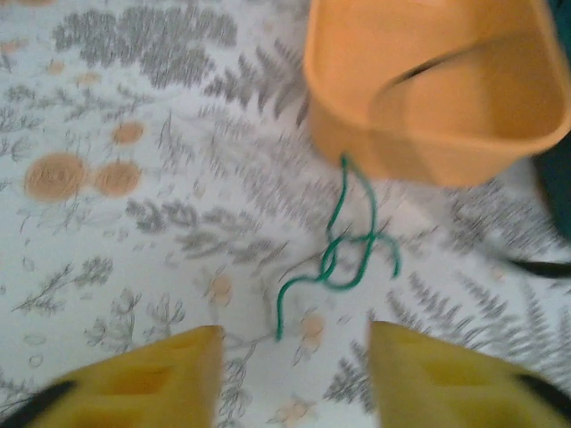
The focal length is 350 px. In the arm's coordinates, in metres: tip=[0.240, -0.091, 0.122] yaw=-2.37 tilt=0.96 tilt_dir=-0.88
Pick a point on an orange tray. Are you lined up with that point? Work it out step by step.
Orange tray: at (437, 80)
Spot straight below the gripper: (273, 372)
Error right in the picture ≈ 0.135 m
Error up in the picture ≈ 0.223 m
Picture right, in the arm's axes = (cos(yaw), sin(yaw)) = (cos(-2.37), sin(-2.37)) = (-0.717, -0.697)
Picture up, in the arm's axes = (-sin(yaw), cos(yaw)) = (0.697, -0.717)
Move = error right × picture right + error up × picture up = 0.135 × (-0.717, -0.697) + 0.223 × (0.697, -0.717) = (0.059, -0.254) m
New position = tip + move = (0.240, -0.091) + (0.059, -0.254) = (0.299, -0.345) m
Distance to move = √(0.059² + (-0.254)²) = 0.261 m
Lined up (within 0.02 m)? 0.261 ≥ 0.02, so no
